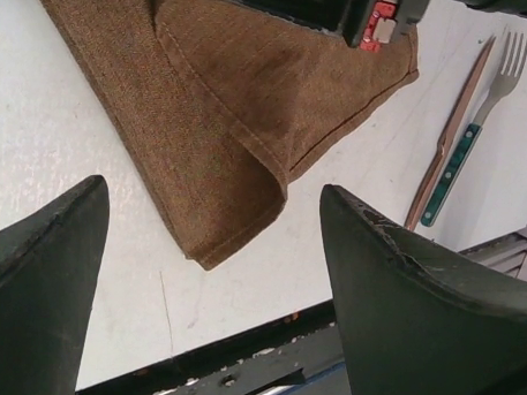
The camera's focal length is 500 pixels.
the brown-handled knife at (448, 136) left/right of gripper = right
the cloth at (234, 92) distance (gripper tips) (cm) = 14
